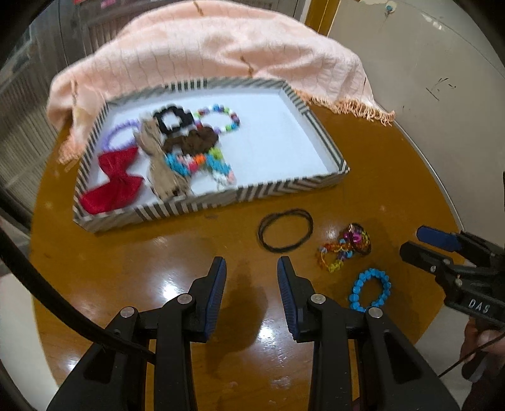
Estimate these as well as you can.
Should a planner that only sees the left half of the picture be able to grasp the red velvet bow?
Yes.
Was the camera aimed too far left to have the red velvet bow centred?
No.
